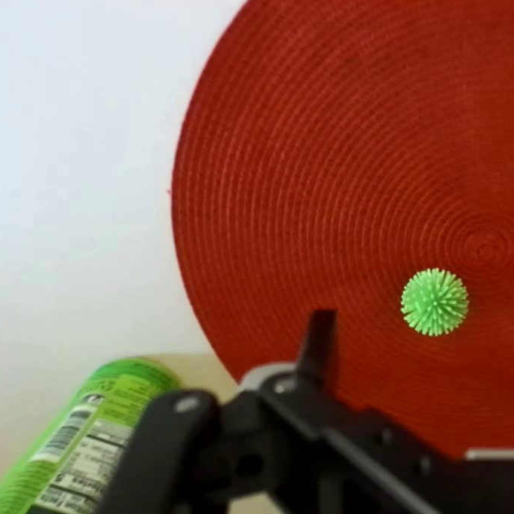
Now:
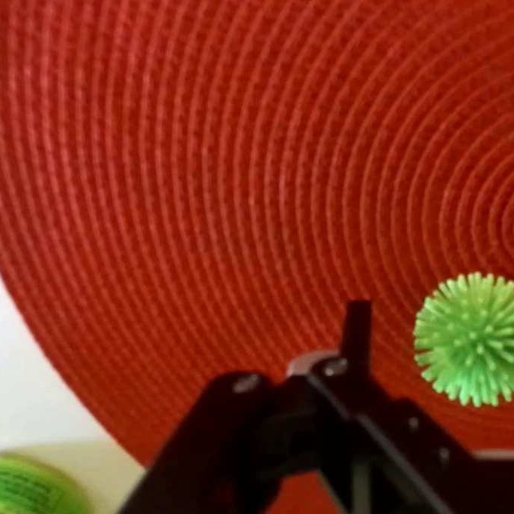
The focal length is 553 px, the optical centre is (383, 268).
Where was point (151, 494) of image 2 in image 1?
on the gripper
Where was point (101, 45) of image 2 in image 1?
[263, 136]
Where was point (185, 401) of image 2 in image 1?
[263, 331]
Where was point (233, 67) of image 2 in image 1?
[327, 154]
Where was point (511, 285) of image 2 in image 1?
[453, 276]
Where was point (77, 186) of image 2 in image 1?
[232, 203]
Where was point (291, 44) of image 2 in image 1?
[358, 147]
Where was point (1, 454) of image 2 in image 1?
[138, 357]
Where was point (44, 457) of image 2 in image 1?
[165, 362]
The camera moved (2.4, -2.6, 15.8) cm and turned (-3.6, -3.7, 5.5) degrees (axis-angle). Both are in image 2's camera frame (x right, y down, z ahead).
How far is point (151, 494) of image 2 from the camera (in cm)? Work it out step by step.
Same point in image 1: it moves with the camera, so can't triangulate
Estimated depth ≈ 8.5 cm
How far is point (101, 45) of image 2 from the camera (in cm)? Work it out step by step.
Same point in image 1: (263, 136)
Lens distortion: small
Without the rotation = (263, 136) rotated by (3.6, 3.7, -5.5) degrees = (284, 111)
Parallax in x = 284 - 101 = 183 px
Pixels from centre = 284 - 383 = -99 px
Depth = (focal length · move right - pixels from centre · move ahead) / parallax = (553 · 2.4 - (-99) · 15.8) / 183 = (1327.2 - (-1564.2)) / 183 = 2891.4 / 183 = 15.8 cm
